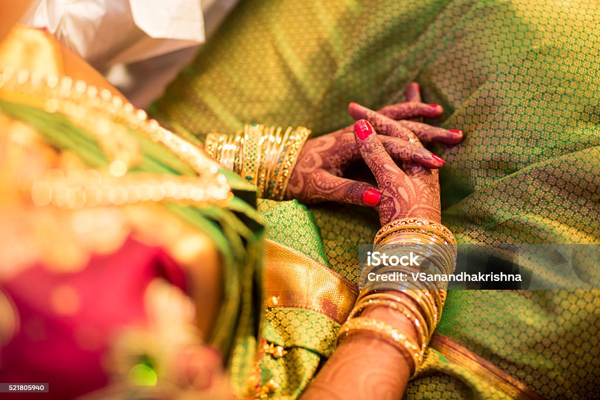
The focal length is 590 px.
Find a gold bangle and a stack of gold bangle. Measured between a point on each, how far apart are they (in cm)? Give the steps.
Gold bangle: pixel (384, 335), depth: about 47.0 cm
Stack of gold bangle: pixel (409, 291), depth: about 49.2 cm
Offset across the image: about 4.0 cm
Depth offset = 49.2 - 47.0 = 2.2 cm
Total distance = sqrt(offset across the image^2 + depth offset^2) = sqrt(4.0^2 + 2.2^2) = 4.6 cm
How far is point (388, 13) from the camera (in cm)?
68.0
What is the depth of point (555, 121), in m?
0.563
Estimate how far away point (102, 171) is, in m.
0.402
